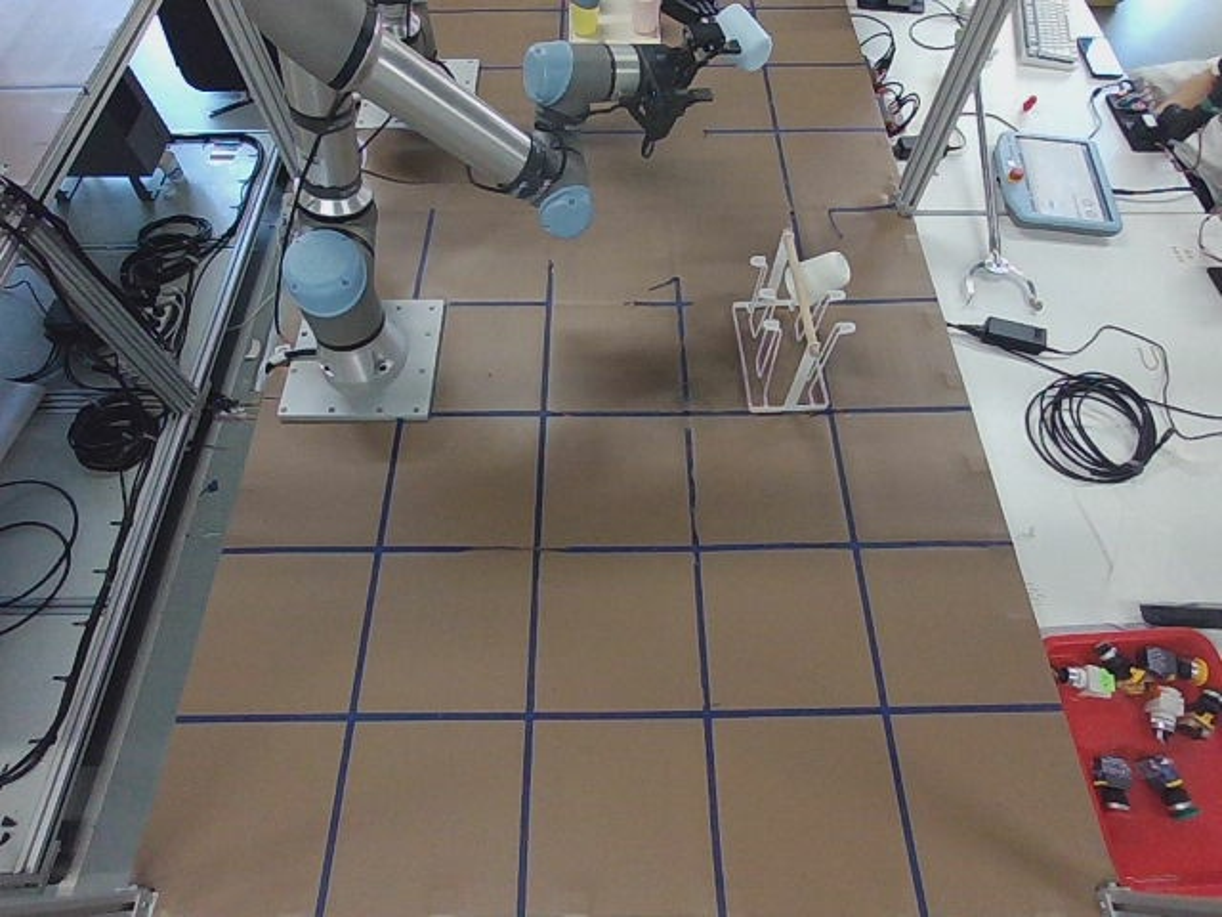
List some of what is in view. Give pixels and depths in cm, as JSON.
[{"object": "black smartphone", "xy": [1100, 63], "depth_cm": 179.4}, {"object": "aluminium frame post", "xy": [982, 39], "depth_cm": 109.8}, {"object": "black power adapter", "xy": [1030, 339], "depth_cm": 132.1}, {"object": "metal reacher grabber tool", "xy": [995, 262], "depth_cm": 141.8}, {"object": "red parts tray", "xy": [1144, 702], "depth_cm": 99.9}, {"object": "white keyboard", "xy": [1043, 39], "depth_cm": 176.1}]
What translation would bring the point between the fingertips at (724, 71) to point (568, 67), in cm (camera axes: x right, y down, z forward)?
-23.3, 7.6, -15.3
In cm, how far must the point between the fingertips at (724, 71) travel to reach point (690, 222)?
33.8
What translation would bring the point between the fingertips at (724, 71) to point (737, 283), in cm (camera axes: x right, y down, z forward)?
6.1, 27.5, 22.3
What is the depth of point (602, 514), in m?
1.089
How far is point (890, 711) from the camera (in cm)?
94.1
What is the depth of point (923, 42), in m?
1.823
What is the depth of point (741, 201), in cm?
142.8
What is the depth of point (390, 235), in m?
1.389
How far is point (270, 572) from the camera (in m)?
1.046
